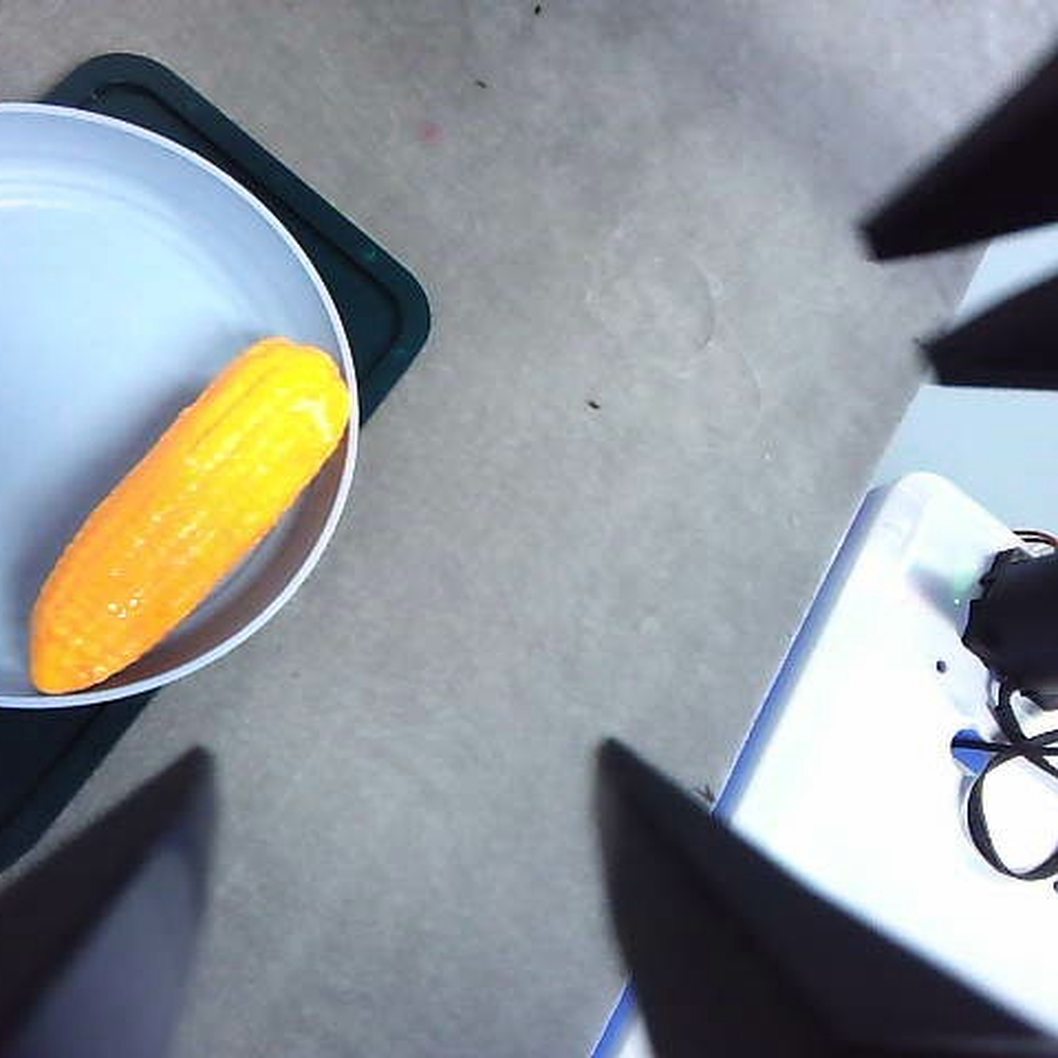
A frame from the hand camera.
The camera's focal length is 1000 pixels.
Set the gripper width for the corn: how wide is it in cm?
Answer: ~4.4 cm
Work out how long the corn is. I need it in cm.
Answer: ~13.9 cm
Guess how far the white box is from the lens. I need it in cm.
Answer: ~43.4 cm
